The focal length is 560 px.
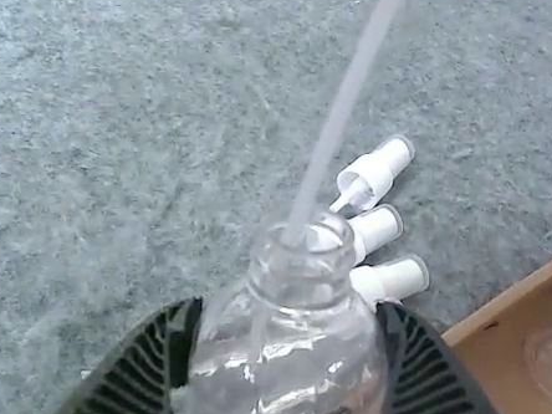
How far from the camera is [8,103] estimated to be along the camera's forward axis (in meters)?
0.296

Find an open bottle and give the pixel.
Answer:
[281,384]

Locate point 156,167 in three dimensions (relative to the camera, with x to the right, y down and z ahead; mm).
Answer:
(-60, -20, 287)

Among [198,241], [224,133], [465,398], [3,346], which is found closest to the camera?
[465,398]

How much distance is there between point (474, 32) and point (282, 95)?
159mm

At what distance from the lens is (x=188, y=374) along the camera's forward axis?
0.115 m

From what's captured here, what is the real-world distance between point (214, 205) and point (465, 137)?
16.0 cm

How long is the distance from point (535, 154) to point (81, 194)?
0.259 m

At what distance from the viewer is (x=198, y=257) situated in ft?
0.861

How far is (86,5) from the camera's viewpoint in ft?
1.130

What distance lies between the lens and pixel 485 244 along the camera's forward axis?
292 millimetres

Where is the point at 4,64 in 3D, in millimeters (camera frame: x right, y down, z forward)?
(-144, -76, 310)

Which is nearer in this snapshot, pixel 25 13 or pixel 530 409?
pixel 530 409

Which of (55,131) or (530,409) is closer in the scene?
(530,409)

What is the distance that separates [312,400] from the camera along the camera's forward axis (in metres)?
0.119

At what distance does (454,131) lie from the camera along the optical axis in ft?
1.098

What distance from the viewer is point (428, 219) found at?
0.295 meters

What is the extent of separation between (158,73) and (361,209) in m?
0.137
